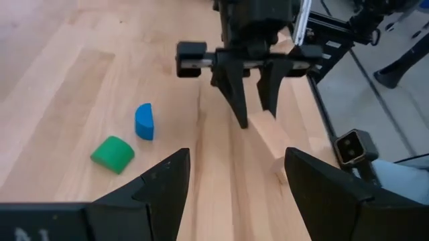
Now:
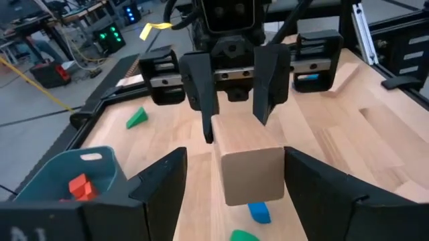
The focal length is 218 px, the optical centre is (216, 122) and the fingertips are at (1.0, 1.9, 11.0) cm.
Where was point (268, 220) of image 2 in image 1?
[150, 137]
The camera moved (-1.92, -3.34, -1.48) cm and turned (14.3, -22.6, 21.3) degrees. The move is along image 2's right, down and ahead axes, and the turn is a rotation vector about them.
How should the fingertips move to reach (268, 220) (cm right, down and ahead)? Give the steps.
In image 1: (150, 137)
Lens distortion: small, but the parallax is too slight for a reliable depth
Depth by eye ≈ 28.0 cm
Right of the camera ≈ 6.8 cm
Down from the camera ≈ 12.7 cm
Offset = (right, down, depth) - fingertips = (6.8, 12.7, 28.0) - (1.0, 1.9, 11.0) = (5.8, 10.8, 17.0) cm
Between the fingers? no
